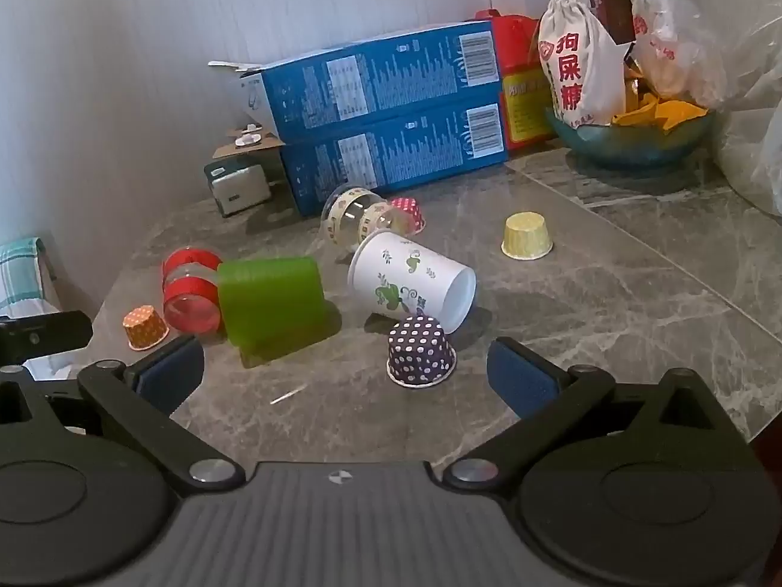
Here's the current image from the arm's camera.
To switch this shot from landscape to portrait, suppose you rotate it a quarter turn to the right, clockwise. Would the dark dotted cup at (x=423, y=359) then sit above or below the green plastic cup at (x=269, y=300)?
(A) above (B) below
-> B
Measured horizontally, which is nearer the left border of the photo: the green plastic cup at (x=269, y=300) or the dark dotted cup at (x=423, y=359)?
(A) the dark dotted cup (B) the green plastic cup
-> B
